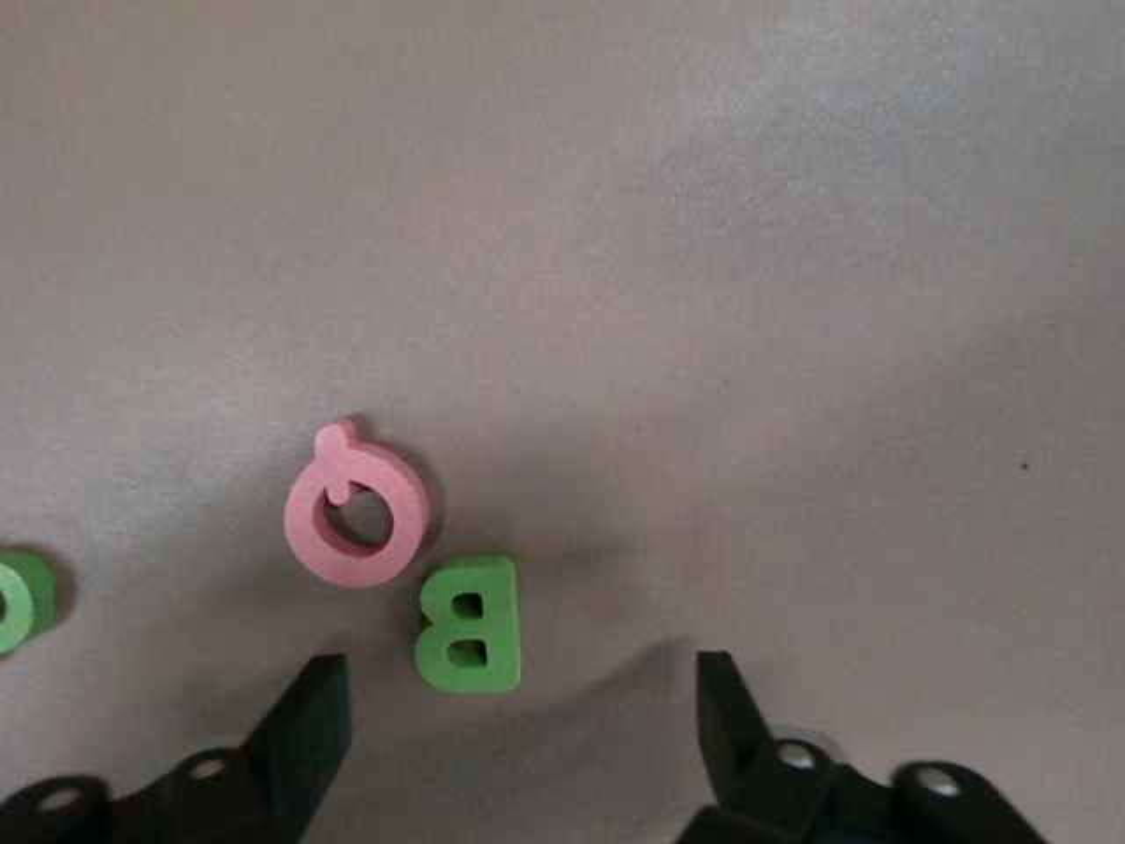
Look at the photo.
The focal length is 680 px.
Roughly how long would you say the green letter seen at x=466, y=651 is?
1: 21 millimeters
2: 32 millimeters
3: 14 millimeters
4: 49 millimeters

2

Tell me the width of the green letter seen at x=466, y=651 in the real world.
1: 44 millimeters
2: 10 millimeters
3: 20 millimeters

3

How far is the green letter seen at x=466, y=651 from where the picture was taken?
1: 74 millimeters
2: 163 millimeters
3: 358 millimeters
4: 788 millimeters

2

